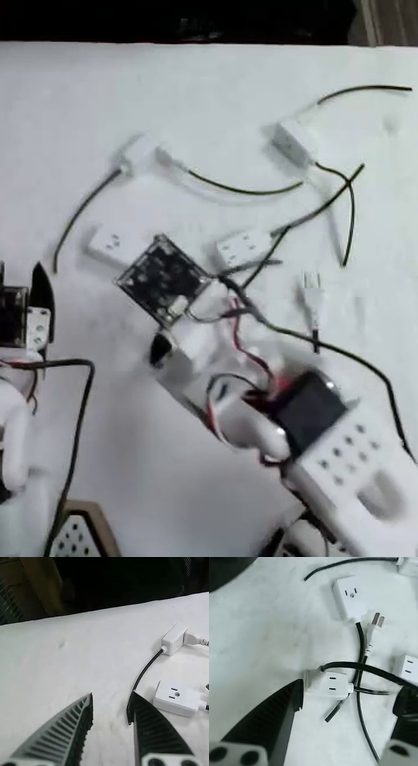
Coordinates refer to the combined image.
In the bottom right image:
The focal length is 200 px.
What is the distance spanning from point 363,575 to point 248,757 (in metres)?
0.26

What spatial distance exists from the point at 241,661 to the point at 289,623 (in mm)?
71

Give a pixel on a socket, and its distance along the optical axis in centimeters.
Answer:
(329, 685), 21.6 centimeters

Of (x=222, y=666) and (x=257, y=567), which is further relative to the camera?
(x=257, y=567)

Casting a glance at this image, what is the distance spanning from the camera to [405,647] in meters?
0.25

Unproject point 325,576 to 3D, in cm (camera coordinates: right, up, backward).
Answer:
(1.6, 11.1, -25.6)

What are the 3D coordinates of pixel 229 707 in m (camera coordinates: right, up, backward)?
(-0.090, -0.049, -0.214)

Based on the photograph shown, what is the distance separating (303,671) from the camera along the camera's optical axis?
0.751 feet

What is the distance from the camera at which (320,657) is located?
23.4 cm

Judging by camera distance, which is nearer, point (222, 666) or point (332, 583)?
point (222, 666)

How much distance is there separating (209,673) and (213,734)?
0.07m

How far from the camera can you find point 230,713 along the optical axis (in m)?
0.21

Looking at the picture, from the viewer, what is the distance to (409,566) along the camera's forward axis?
24.4cm

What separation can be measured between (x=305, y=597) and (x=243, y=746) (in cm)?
20.6

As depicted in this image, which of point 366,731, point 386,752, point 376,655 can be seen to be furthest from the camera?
point 376,655

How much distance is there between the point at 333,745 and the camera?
21.6 centimetres

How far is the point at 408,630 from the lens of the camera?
0.25 m

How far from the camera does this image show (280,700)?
114 millimetres
